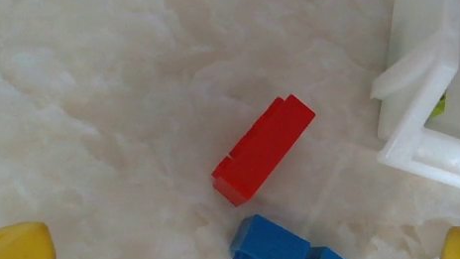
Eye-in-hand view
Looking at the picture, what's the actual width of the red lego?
2.5 cm
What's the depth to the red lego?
20.9 cm
